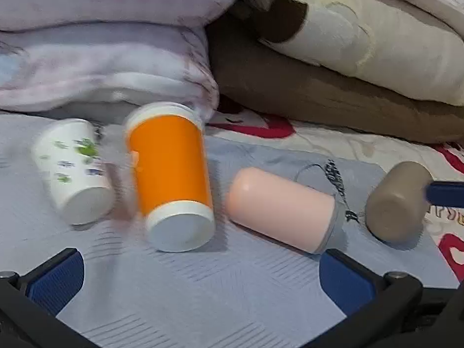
**Question:** What is the longest dimension of the pink tumbler? Tell me briefly.
**Answer:** 11.0 cm.

**Question:** Determine whether the taller orange cup is wider than 8.8 cm. Write 1 for yes and 0 for no.
**Answer:** 0

**Question:** Is the pink tumbler more than 3.2 cm wide, edge to edge? Write 1 for yes and 0 for no.
**Answer:** 1

